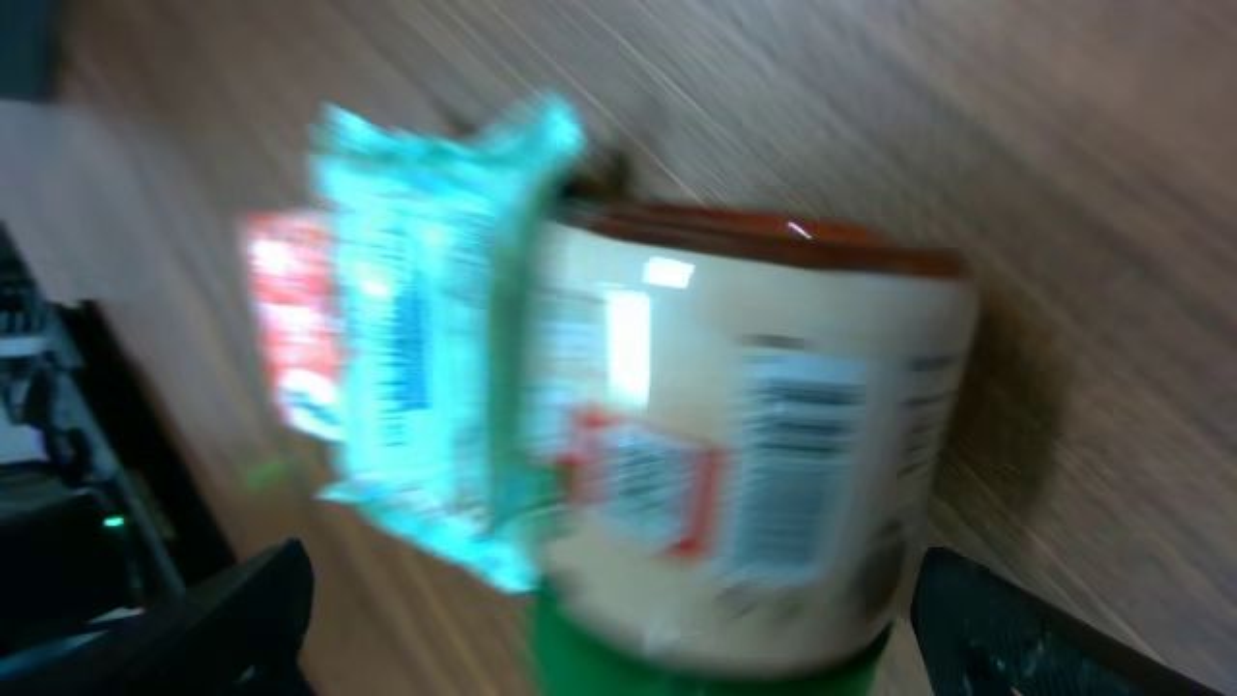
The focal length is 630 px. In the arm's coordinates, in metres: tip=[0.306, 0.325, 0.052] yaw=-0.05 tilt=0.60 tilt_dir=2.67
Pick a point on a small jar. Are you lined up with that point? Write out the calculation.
Small jar: at (754, 339)
Spot straight below the gripper: (618, 569)
Error right in the image ≈ 0.018 m
Error up in the image ≈ 0.037 m
Image right, in the arm's axes = (cos(yaw), sin(yaw)) = (cos(-0.05), sin(-0.05)) = (0.999, -0.050)
Image up, in the arm's axes = (-sin(yaw), cos(yaw)) = (0.050, 0.999)
Move = error right * image right + error up * image up = 0.018 * (0.999, -0.050) + 0.037 * (0.050, 0.999) = (0.020, 0.036) m
New position = tip + move = (0.306, 0.325) + (0.020, 0.036) = (0.326, 0.361) m
Distance to move = sqrt(0.020^2 + 0.036^2) = 0.041 m
Lined up (within 0.02 m)? 0.041 >= 0.02, so no
